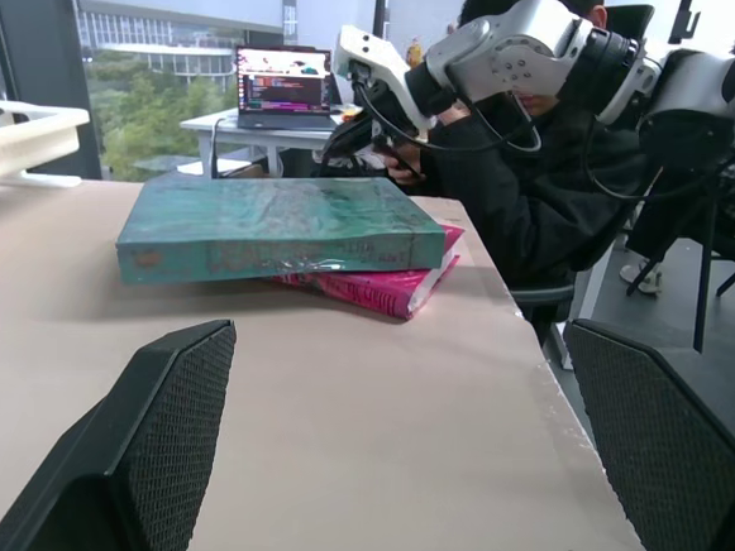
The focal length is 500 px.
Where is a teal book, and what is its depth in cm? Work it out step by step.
Location: (194, 228)
Edge pixels: (122, 231), (428, 215)
Apparent span = √((428 − 122)² + (231 − 215)²) = 306 px
True span ≈ 24.4 cm
Depth = focal length × true span / apparent span = 500 × 24.4 / 306 = 39.9 cm
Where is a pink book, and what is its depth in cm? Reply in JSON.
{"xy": [394, 293], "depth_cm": 36.5}
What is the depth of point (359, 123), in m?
0.508
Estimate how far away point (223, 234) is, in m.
0.370
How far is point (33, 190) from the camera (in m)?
0.611
